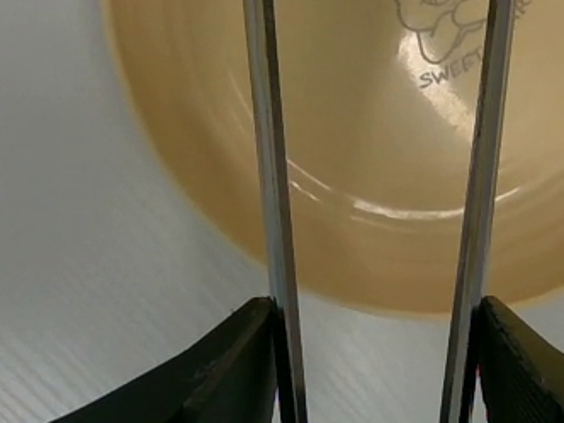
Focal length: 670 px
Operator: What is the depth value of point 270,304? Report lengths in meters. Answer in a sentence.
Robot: From the lens, point 270,304 is about 0.144 m away.
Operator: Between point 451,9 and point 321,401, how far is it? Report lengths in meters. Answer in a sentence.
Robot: The direct distance between point 321,401 and point 451,9 works out to 0.141 m.
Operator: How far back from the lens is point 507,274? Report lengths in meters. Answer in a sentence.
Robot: From where the picture was taken, point 507,274 is about 0.214 m away.
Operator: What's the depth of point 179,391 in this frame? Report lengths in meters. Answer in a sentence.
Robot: The distance from the camera to point 179,391 is 0.095 m.
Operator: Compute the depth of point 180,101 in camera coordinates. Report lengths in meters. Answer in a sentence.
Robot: Measured from the camera, point 180,101 is 0.205 m away.
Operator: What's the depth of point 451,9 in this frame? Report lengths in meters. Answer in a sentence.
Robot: The camera is separated from point 451,9 by 0.211 m.
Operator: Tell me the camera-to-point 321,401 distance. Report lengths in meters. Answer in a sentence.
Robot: Point 321,401 has a depth from the camera of 0.234 m.
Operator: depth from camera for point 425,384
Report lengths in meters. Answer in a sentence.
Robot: Point 425,384 is at a depth of 0.234 m.
